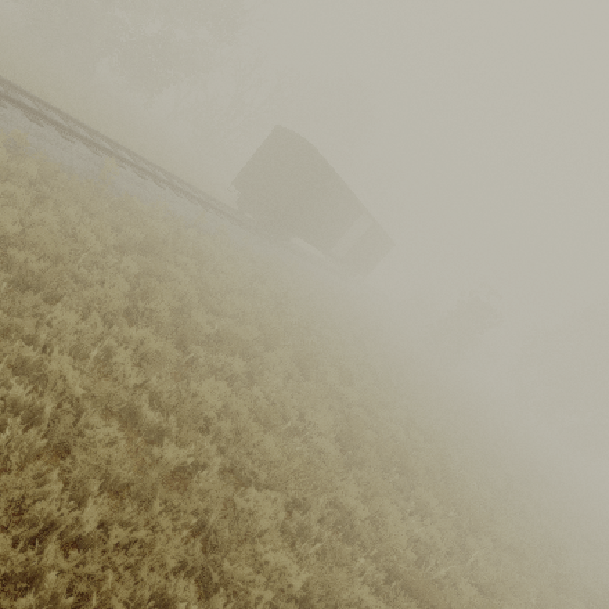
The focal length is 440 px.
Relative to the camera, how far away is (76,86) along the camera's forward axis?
22.1 m

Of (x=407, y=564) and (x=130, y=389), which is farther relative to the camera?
(x=407, y=564)

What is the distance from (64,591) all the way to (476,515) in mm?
9873

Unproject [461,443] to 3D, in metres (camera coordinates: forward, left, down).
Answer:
(17.20, -5.43, 4.81)

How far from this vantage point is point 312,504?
658cm

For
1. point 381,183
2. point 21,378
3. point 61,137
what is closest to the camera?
point 21,378

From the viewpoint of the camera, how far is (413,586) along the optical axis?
649cm

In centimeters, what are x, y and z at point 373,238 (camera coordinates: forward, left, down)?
(3206, -471, -483)

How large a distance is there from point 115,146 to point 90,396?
12.2m

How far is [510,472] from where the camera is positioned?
64.1 ft

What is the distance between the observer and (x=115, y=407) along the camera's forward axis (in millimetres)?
4925

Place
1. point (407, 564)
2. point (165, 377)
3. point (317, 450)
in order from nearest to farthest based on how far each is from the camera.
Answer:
point (165, 377) < point (407, 564) < point (317, 450)

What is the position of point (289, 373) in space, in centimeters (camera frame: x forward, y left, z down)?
(1058, 40, 154)

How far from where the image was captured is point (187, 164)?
2610 cm

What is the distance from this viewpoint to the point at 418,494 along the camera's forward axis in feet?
31.6

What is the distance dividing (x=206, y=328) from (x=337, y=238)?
65.1 ft

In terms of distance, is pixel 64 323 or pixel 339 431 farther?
pixel 339 431

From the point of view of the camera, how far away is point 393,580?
22.1 ft

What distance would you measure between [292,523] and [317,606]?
91cm

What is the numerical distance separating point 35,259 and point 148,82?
25.9m

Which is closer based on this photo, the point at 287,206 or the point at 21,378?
the point at 21,378

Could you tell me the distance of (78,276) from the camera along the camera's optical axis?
273 inches

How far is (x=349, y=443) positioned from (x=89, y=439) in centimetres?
620
